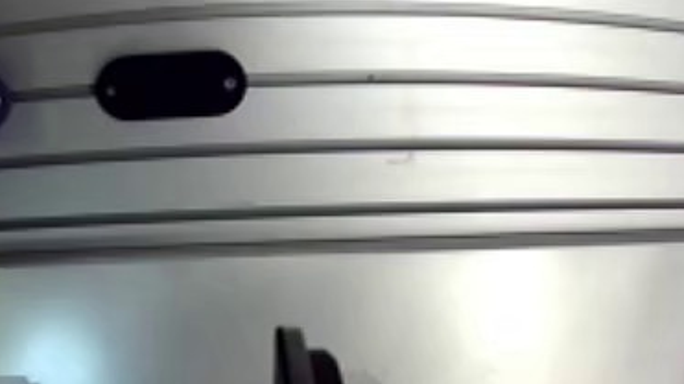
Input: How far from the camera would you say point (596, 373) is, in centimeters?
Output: ~60.2 cm
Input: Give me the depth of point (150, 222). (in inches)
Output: ~20.3 in
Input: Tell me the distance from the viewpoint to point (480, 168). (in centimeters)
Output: ~53.4 cm
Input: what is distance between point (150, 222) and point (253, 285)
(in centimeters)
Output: ~9.1 cm
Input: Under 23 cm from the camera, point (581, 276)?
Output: no
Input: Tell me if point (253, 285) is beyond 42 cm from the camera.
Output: yes
